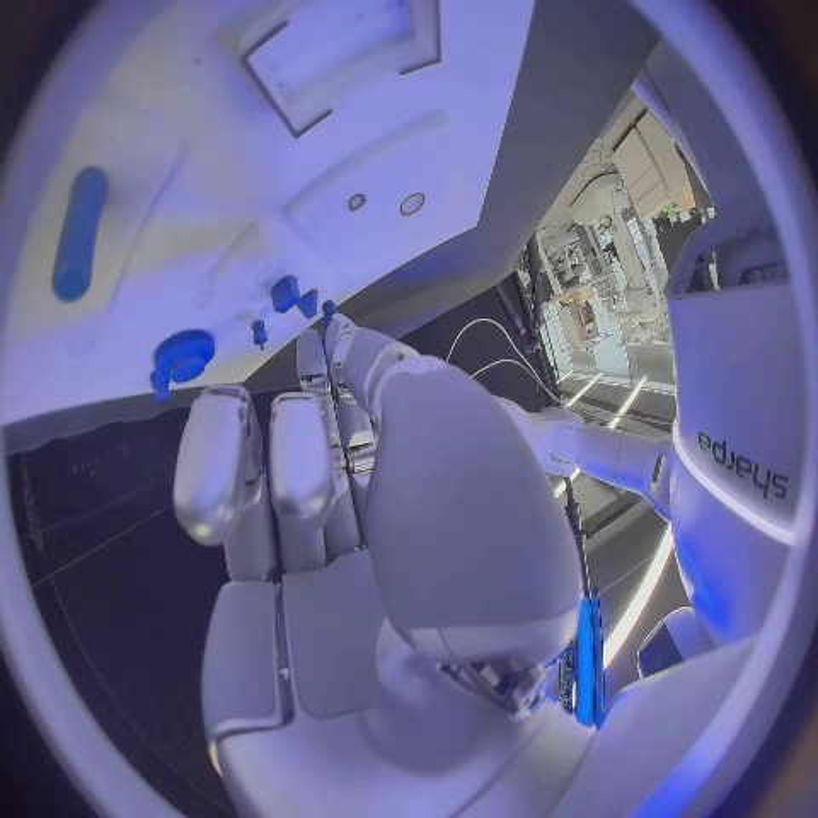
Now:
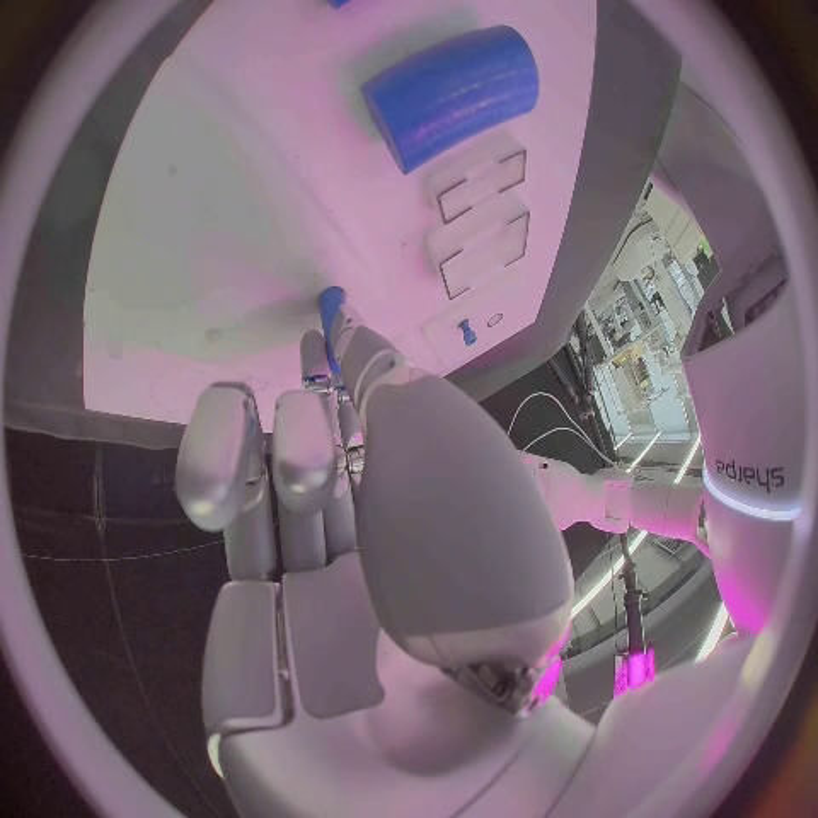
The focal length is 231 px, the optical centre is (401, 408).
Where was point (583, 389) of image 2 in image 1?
[532, 322]
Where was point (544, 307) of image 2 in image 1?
[492, 208]
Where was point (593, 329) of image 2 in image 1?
[544, 268]
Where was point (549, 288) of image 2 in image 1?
[500, 179]
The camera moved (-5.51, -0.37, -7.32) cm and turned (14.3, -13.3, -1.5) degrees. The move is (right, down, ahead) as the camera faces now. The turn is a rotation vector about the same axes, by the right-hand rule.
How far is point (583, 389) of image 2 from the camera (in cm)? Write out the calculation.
In image 1: (532, 322)
Lens distortion: too large to triangulate
Estimated depth ≈ 63.7 cm
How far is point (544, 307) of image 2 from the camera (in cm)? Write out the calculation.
In image 1: (492, 208)
Lens distortion: too large to triangulate
Estimated depth ≈ 29.7 cm
